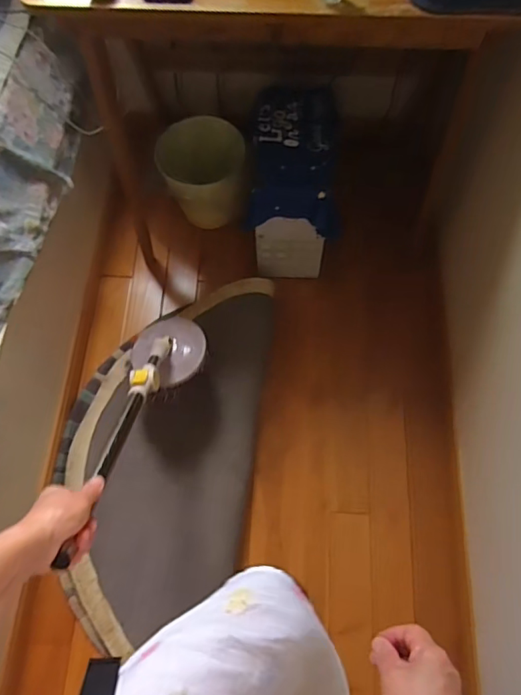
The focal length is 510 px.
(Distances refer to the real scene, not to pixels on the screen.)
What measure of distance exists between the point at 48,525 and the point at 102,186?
1.175m

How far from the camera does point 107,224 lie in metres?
1.507

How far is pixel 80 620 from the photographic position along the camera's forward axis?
1.150 metres

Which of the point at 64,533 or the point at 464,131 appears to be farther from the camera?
the point at 464,131

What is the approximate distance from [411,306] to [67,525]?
1.066m

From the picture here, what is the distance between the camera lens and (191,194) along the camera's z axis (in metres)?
1.412

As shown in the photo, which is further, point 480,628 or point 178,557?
point 178,557

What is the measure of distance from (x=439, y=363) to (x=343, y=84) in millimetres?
784

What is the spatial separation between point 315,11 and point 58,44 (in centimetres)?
73.1

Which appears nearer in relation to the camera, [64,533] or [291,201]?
[64,533]

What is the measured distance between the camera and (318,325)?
1431 mm

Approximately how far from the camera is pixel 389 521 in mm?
1211

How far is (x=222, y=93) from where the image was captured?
1.596 metres

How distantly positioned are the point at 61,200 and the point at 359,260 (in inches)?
30.12

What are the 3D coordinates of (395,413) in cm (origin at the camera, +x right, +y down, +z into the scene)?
(35.8, 17.5, 136.2)

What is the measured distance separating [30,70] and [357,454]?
117.3 cm

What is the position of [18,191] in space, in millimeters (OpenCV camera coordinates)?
(-504, -324, 1069)

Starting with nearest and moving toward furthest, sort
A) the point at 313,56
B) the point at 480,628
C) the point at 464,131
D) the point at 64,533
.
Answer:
the point at 64,533 < the point at 480,628 < the point at 464,131 < the point at 313,56

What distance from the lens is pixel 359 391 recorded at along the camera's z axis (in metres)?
1.404

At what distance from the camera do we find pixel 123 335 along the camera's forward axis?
1.440 meters

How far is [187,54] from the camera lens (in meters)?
1.488

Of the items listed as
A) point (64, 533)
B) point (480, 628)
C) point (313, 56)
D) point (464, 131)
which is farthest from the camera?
point (313, 56)

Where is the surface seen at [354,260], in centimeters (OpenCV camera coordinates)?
(25.7, -23.9, 140.4)
